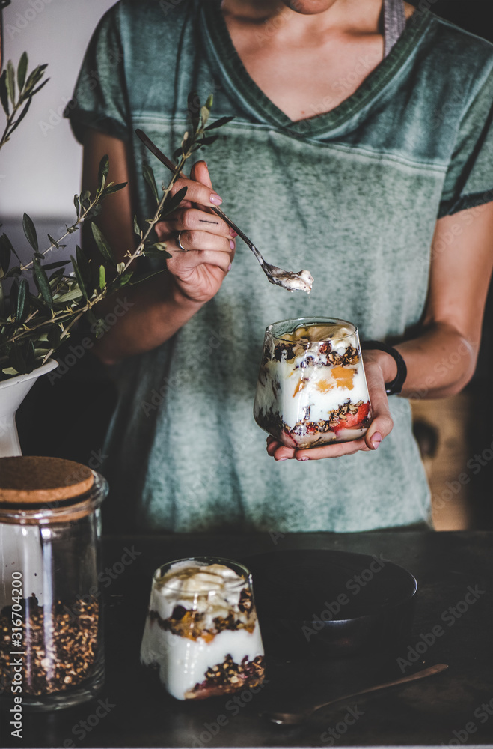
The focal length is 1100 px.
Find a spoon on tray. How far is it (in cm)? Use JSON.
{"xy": [310, 711], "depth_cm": 76.3}
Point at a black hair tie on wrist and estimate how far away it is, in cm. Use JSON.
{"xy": [399, 362], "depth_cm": 105.4}
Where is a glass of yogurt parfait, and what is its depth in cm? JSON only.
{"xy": [203, 628], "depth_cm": 74.8}
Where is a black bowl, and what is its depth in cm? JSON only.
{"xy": [331, 601], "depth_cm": 83.1}
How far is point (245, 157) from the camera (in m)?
1.109
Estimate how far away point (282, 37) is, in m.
1.119
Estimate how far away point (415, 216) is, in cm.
113.6
